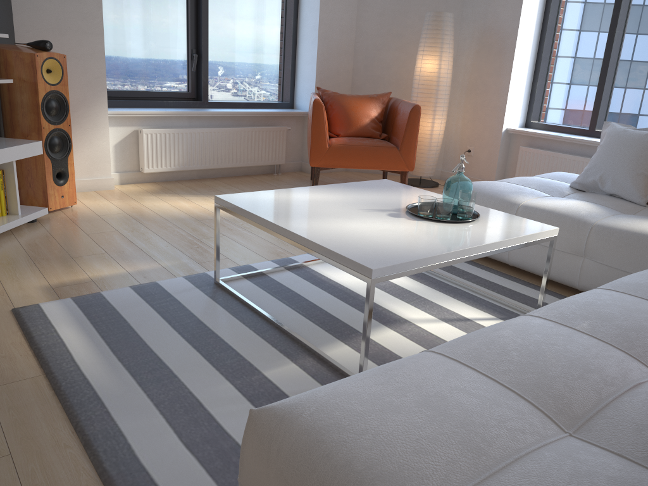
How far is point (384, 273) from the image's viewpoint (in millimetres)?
1822

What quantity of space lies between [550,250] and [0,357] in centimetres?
222

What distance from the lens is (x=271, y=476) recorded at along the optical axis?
1.02 m

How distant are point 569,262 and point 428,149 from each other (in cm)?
260

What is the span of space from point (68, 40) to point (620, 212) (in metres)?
3.74

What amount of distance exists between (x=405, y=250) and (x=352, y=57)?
4.00 meters

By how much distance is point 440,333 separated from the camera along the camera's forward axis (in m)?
2.35

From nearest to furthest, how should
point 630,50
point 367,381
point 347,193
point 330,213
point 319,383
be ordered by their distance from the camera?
1. point 367,381
2. point 319,383
3. point 330,213
4. point 347,193
5. point 630,50

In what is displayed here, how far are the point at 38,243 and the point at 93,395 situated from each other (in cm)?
168

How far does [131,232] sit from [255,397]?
1953 millimetres

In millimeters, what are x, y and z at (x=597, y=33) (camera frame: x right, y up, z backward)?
(2335, 1784, -4787)

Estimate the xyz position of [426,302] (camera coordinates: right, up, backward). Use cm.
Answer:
(49, -28, -265)

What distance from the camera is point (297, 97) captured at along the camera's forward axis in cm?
562

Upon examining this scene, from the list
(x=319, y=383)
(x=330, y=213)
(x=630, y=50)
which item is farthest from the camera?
(x=630, y=50)

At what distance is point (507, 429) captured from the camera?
1052 millimetres

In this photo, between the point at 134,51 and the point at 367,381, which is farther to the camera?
the point at 134,51

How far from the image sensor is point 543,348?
1.36m

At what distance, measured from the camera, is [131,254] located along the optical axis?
10.0 feet

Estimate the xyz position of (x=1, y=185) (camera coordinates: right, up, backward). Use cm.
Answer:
(-188, 33, -327)

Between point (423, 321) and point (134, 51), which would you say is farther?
point (134, 51)

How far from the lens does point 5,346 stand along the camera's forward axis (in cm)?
205

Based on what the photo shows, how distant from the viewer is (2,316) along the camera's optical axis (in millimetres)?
2272
